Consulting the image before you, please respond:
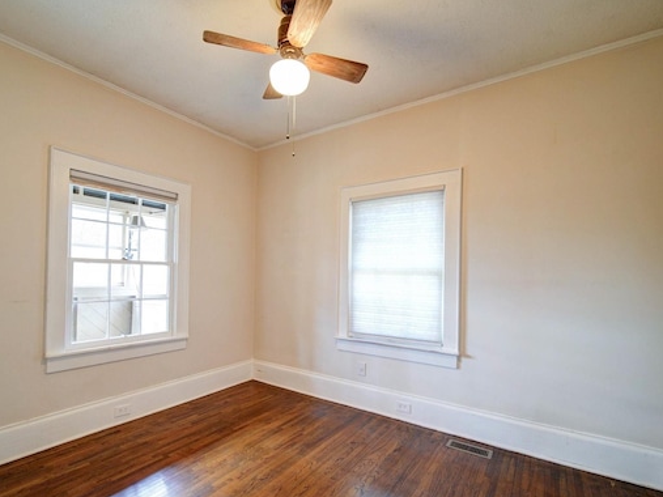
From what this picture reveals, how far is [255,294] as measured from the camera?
417 cm

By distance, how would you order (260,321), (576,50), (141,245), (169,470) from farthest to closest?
(260,321), (141,245), (576,50), (169,470)

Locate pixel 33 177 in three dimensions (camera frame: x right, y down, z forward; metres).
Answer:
(-2.18, -0.51, 2.35)

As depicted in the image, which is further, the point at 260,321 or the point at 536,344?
the point at 260,321

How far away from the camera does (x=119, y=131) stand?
291 cm

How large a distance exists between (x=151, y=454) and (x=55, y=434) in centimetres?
77

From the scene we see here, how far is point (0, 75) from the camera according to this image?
225cm

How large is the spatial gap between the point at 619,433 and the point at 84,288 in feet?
13.4

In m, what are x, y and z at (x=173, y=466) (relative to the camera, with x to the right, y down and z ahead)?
(-1.09, 1.50, 2.14)

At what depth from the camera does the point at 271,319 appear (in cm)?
401

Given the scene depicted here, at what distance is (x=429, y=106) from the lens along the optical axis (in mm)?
3159

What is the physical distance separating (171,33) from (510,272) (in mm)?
2982

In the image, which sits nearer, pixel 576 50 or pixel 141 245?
pixel 576 50

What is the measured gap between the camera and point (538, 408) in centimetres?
250

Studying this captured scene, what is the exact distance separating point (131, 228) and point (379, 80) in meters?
2.52

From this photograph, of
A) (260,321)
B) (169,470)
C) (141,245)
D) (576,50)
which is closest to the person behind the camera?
(169,470)

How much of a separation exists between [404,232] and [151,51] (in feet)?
8.15

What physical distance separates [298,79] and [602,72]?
84.6 inches

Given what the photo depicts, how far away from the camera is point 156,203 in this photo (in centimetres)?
319

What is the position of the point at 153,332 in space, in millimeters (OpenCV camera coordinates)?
(-1733, 826, 3096)

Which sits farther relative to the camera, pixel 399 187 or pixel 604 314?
pixel 399 187

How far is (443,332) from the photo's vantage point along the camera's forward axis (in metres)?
2.89

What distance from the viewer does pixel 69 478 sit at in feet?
6.37
